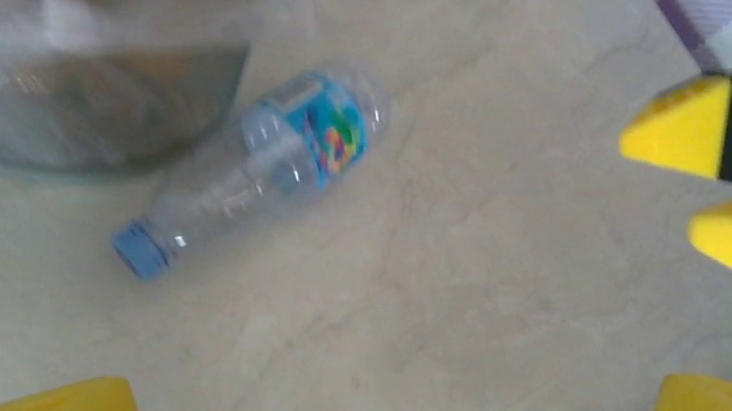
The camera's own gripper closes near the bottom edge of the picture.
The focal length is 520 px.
the blue-capped bottle horizontal side vs hand:
Left
